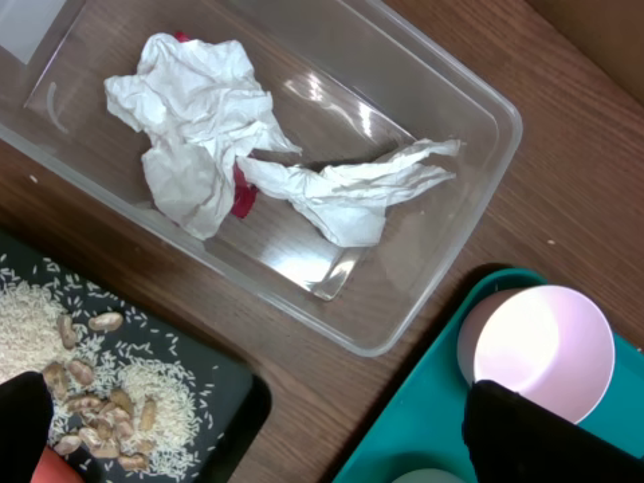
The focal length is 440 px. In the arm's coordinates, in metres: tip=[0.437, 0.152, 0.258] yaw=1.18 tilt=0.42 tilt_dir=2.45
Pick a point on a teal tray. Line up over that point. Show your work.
Teal tray: pixel (413, 440)
Where the gripper would land: (216, 271)
Error right in the picture ≈ 0.177 m
Error up in the picture ≈ -0.155 m
Picture right, in the arm's axes = (cos(yaw), sin(yaw)) = (cos(1.18), sin(1.18)) = (0.381, 0.925)
Picture up, in the arm's axes = (-sin(yaw), cos(yaw)) = (-0.925, 0.381)
Move = error right × picture right + error up × picture up = 0.177 × (0.381, 0.925) + (-0.155) × (-0.925, 0.381) = (0.211, 0.105) m
New position = tip + move = (0.437, 0.152) + (0.211, 0.105) = (0.648, 0.257) m
Length of the move = √(0.211² + 0.105²) = 0.236 m
Already lined up (within 0.02 m)? 0.236 ≥ 0.02, so no
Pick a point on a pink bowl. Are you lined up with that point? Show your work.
Pink bowl: pixel (535, 344)
Where the gripper would land: (216, 271)
Error right in the picture ≈ 0.281 m
Error up in the picture ≈ -0.068 m
Picture right, in the arm's axes = (cos(yaw), sin(yaw)) = (cos(1.18), sin(1.18)) = (0.381, 0.925)
Picture up, in the arm's axes = (-sin(yaw), cos(yaw)) = (-0.925, 0.381)
Move = error right × picture right + error up × picture up = 0.281 × (0.381, 0.925) + (-0.068) × (-0.925, 0.381) = (0.170, 0.234) m
New position = tip + move = (0.437, 0.152) + (0.170, 0.234) = (0.607, 0.386) m
Length of the move = √(0.170² + 0.234²) = 0.289 m
Lined up (within 0.02 m)? 0.289 ≥ 0.02, so no
